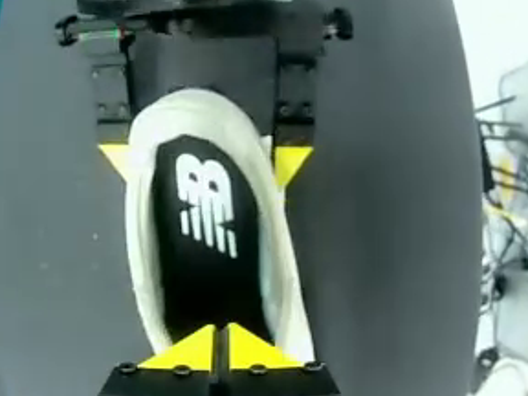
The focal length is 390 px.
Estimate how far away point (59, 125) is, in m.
0.263
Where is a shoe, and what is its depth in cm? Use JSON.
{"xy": [209, 244], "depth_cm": 21.6}
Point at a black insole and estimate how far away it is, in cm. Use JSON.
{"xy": [206, 206], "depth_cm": 21.5}
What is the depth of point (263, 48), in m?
0.260
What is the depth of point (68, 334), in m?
0.255
